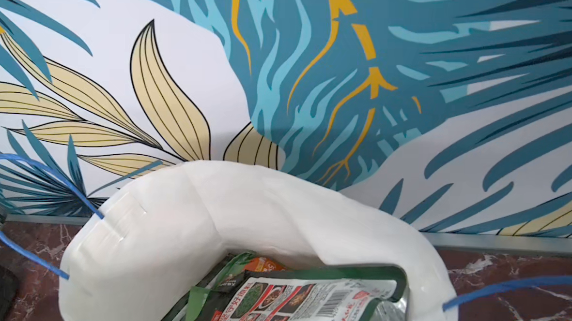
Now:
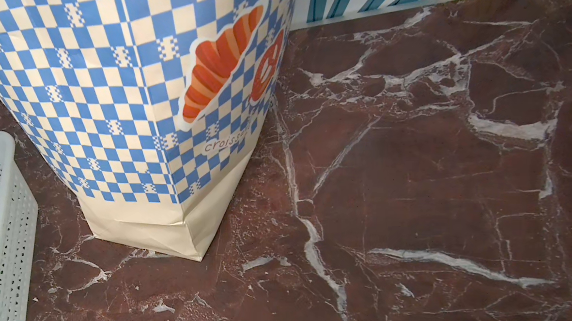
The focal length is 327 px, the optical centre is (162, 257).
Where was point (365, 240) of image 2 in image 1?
out of view
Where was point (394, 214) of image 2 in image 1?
out of view
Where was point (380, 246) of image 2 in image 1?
out of view
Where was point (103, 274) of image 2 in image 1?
out of view
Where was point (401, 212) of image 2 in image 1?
out of view
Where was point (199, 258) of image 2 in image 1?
out of view
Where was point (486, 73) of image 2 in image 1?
out of view
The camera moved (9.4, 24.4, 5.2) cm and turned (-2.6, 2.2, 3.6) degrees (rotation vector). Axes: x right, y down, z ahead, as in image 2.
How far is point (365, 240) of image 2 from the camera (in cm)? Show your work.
In image 1: out of view, so can't triangulate
Estimated depth ~ 32.8 cm
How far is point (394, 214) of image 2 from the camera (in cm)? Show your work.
In image 1: out of view, so can't triangulate
Estimated depth ~ 32.8 cm
